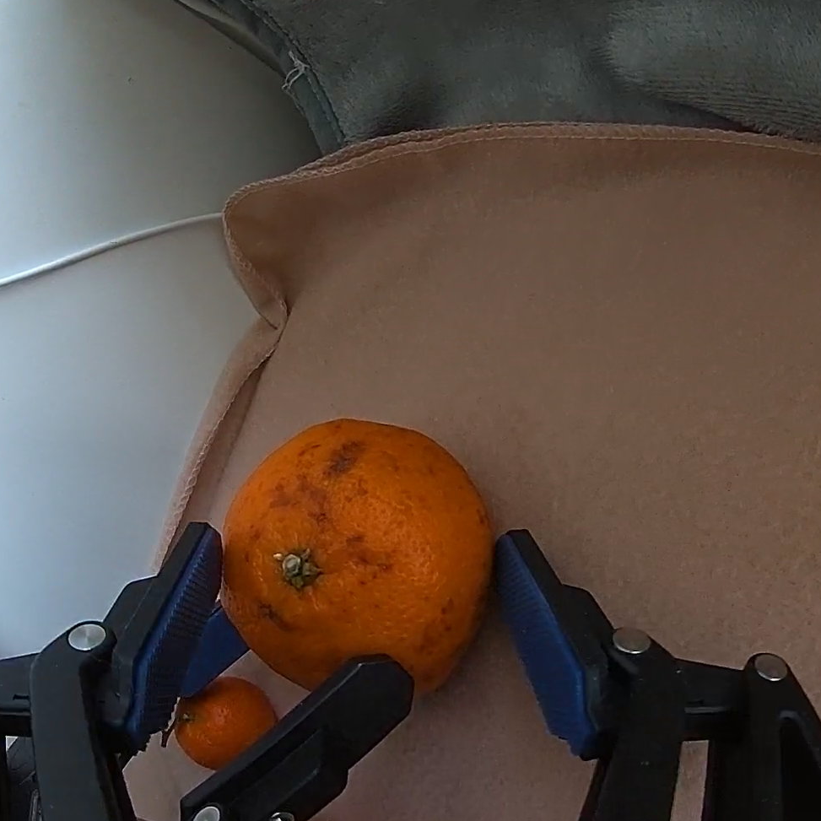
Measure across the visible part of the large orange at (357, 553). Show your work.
True span ~ 6.1 cm
Edge pixels: (225, 550), (491, 558)
Apparent span = sqrt((491 - 225)**2 + (558 - 550)**2) = 266 px
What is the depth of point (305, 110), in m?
0.17
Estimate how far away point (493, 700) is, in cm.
11.2
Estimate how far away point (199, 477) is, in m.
0.22
